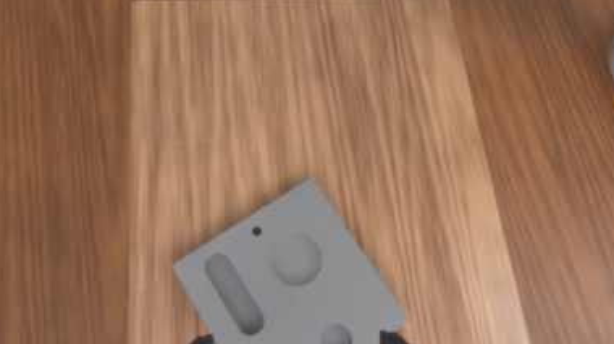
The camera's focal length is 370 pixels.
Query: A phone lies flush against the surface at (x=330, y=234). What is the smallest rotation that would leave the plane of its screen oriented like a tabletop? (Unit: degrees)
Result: 0 degrees
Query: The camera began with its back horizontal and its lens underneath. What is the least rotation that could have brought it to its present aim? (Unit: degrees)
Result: 17 degrees
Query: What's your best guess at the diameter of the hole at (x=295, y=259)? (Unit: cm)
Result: 3 centimeters
